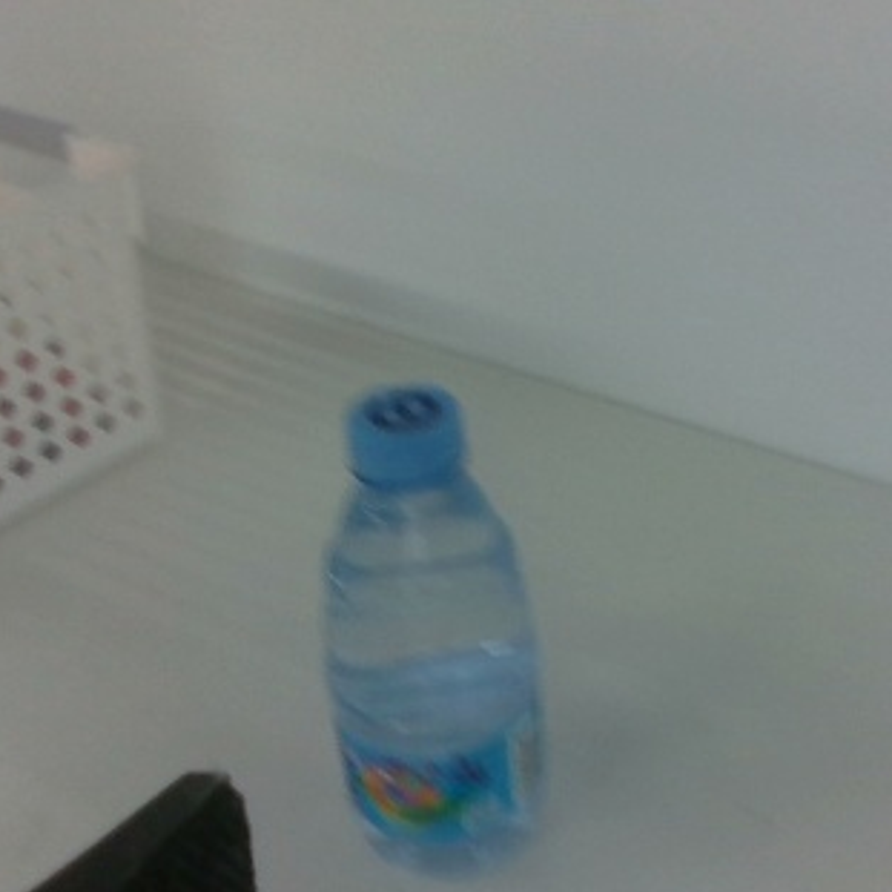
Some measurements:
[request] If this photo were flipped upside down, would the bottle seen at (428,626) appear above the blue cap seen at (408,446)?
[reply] Yes.
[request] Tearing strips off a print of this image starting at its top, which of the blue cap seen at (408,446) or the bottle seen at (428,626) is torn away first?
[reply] The blue cap.
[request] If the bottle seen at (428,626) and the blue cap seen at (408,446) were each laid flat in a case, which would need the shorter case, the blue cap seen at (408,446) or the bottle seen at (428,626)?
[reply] The blue cap.
